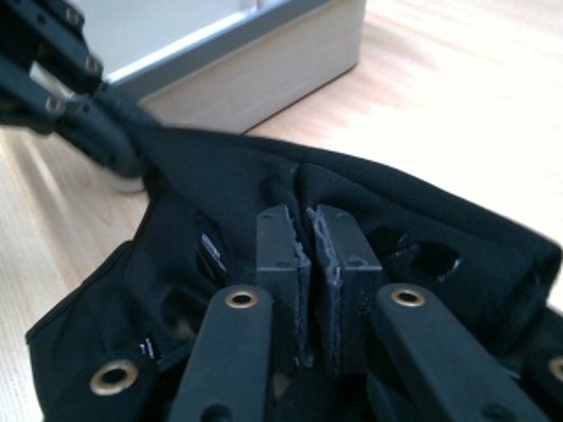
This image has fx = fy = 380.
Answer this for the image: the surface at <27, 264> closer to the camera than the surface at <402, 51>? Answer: yes
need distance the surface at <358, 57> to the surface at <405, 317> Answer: ~317 mm
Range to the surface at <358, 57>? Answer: ~338 mm
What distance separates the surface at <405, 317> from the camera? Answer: ~65 mm
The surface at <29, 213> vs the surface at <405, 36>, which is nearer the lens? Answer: the surface at <29, 213>
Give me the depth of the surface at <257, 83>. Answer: ~278 mm
